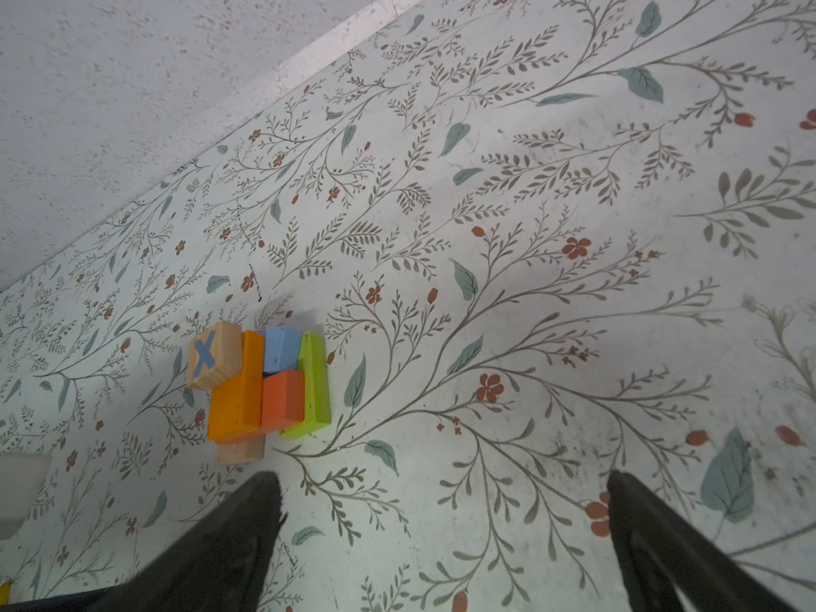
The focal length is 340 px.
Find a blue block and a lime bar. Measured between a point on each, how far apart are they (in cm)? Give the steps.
Blue block: at (283, 338), depth ≈ 22.6 cm
Lime bar: at (313, 342), depth ≈ 23.8 cm
Offset across the image ≈ 1.6 cm
Depth offset = 23.8 − 22.6 = 1.2 cm
Total distance = √(offset across the image² + depth offset²) = √(1.6² + 1.2²) = 2.0 cm
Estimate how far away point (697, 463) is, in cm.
14.4
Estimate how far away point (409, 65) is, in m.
0.33
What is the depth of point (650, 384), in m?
0.16
